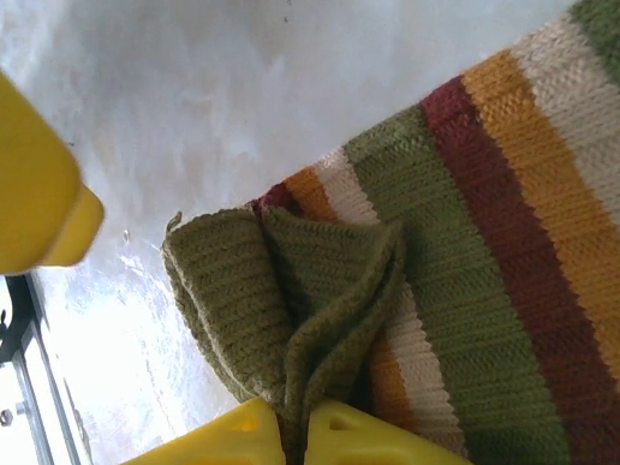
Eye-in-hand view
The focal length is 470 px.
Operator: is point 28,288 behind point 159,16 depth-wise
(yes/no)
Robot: yes
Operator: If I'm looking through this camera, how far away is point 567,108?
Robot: 3.0 inches
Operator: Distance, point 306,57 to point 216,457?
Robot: 3.8 inches
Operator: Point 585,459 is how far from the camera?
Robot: 2.9 inches
